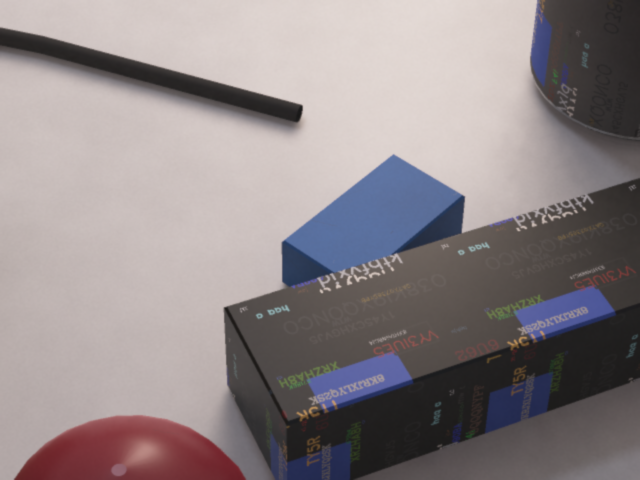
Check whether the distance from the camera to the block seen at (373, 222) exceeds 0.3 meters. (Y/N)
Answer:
Y
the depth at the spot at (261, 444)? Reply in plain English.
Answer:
Its depth is about 0.472 meters.
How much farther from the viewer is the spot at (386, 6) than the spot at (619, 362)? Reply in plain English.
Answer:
Close to 0.134 meters.
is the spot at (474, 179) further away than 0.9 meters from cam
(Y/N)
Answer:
N
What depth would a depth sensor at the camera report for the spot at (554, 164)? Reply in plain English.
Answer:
The spot at (554, 164) sits about 0.560 meters away.
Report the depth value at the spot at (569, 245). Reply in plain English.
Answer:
Somewhere near 0.485 meters.
